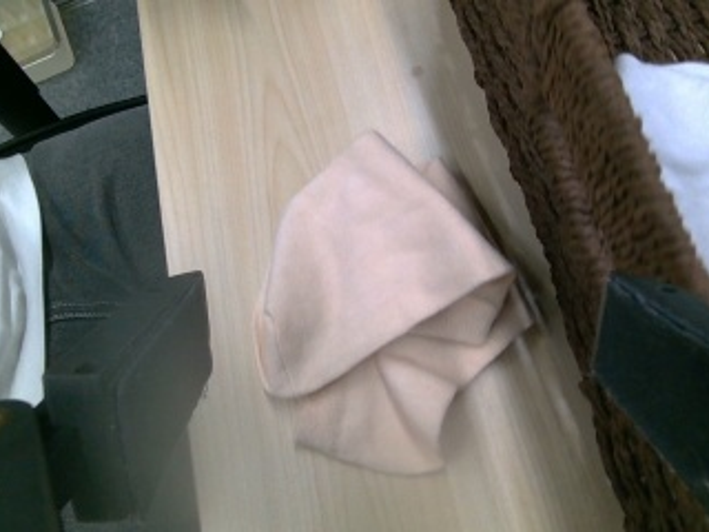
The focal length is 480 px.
[INFO] the beige cloth located at x=388, y=313 z distance from camera: 18.9 cm
[INFO] estimated width of the beige cloth located at x=388, y=313: 10.3 cm
